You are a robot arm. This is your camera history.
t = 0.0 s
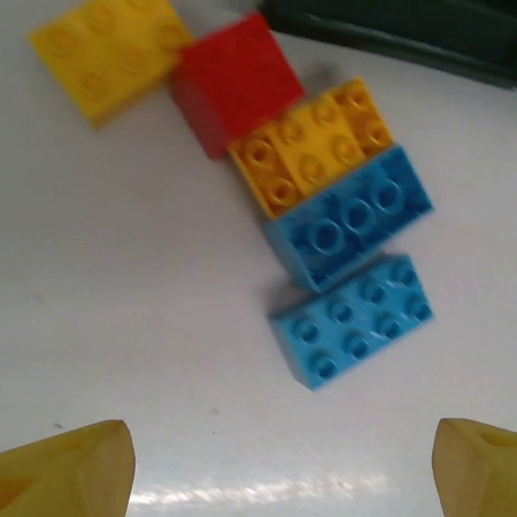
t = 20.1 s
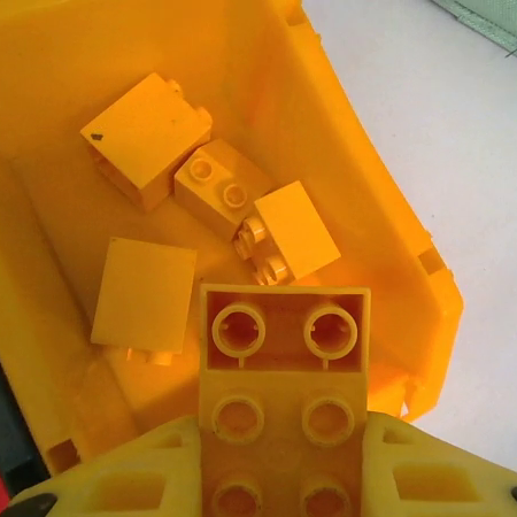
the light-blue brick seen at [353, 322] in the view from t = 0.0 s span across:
0.031 metres.
